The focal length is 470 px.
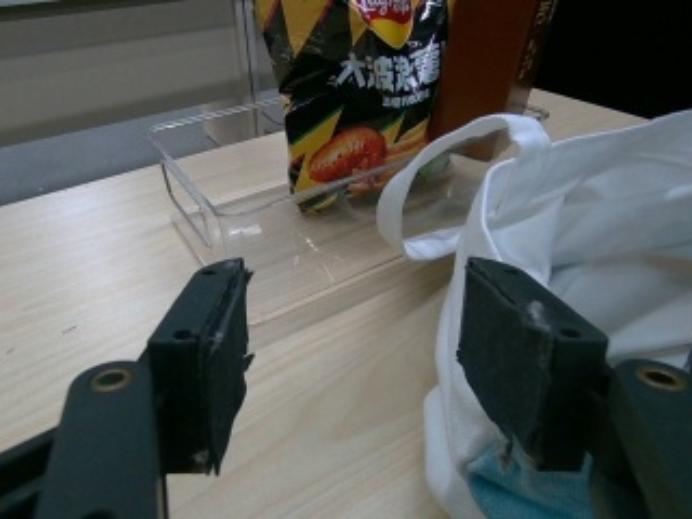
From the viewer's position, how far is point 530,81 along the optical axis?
0.34m

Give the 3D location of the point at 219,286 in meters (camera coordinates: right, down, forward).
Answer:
(-0.024, 0.005, 0.086)

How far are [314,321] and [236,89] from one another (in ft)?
5.07

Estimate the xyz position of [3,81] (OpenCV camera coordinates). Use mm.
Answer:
(-954, -497, 1240)

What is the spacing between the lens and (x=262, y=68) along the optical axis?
1639 mm

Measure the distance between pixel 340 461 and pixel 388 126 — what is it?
0.714 feet

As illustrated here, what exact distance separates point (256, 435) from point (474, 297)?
0.543ft

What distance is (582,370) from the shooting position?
73mm

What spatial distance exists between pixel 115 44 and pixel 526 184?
4.955ft

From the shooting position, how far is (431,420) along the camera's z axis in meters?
0.22

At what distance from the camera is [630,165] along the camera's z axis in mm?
275

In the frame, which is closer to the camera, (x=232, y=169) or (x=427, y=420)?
(x=427, y=420)

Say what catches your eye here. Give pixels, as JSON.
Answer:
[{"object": "clear plastic tray", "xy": [217, 221]}]

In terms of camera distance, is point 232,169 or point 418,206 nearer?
point 418,206

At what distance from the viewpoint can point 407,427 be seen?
9.14 inches

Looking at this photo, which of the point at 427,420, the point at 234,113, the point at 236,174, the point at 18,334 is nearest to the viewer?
the point at 427,420

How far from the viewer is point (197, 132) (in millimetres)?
363

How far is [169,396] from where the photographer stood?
7.0cm
